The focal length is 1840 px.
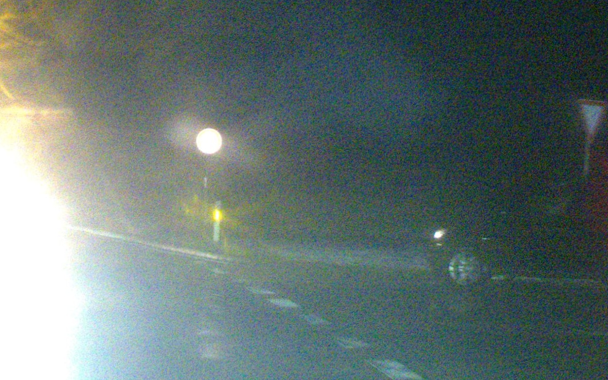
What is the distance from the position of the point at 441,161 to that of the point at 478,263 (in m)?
30.4

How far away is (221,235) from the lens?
44883 millimetres

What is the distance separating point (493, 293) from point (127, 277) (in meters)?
18.7

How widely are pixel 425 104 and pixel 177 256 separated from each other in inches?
1284

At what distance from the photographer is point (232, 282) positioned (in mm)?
44885

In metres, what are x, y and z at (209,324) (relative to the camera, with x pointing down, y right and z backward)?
(3.26, -2.29, -44.86)

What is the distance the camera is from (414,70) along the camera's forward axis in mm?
75914

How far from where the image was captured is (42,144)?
6886cm

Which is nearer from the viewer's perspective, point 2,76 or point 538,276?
point 538,276

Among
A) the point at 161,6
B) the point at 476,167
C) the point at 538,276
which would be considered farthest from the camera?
the point at 476,167

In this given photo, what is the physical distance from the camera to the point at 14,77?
7361cm

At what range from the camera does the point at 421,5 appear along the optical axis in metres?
78.2

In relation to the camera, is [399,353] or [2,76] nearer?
[399,353]

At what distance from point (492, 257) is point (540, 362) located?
36.1 feet

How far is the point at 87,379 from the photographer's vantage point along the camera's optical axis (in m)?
14.5

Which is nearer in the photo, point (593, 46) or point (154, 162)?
point (593, 46)

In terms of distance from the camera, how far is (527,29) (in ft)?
103

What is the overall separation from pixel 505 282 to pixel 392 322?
6.84 metres

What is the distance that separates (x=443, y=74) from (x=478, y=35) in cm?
4445

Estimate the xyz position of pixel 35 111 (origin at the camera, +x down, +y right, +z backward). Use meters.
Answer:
(-3.02, -10.34, -70.68)

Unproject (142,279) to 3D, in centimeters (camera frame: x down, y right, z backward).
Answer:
(217, -395, -4478)

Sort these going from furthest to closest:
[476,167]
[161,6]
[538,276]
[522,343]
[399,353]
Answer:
1. [476,167]
2. [161,6]
3. [538,276]
4. [522,343]
5. [399,353]

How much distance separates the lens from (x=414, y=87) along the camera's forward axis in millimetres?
75969
